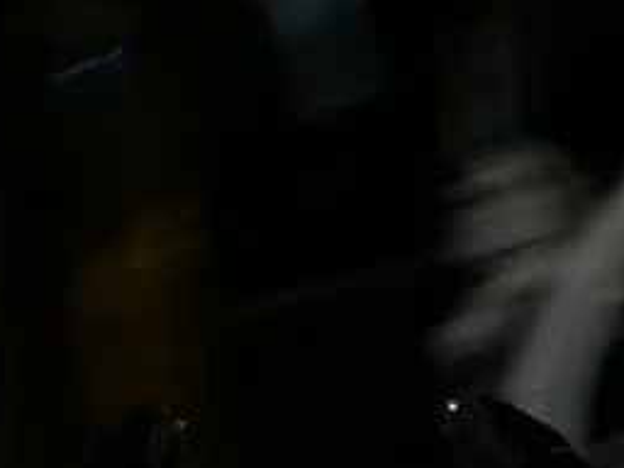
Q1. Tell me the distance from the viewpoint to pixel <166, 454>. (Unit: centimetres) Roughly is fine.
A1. 9cm

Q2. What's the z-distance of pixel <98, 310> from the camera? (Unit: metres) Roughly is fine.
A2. 0.36m

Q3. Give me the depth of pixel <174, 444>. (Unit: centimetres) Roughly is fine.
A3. 9cm

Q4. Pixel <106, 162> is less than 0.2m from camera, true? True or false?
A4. false

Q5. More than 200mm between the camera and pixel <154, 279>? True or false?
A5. true

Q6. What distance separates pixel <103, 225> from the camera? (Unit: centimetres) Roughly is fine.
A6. 35cm

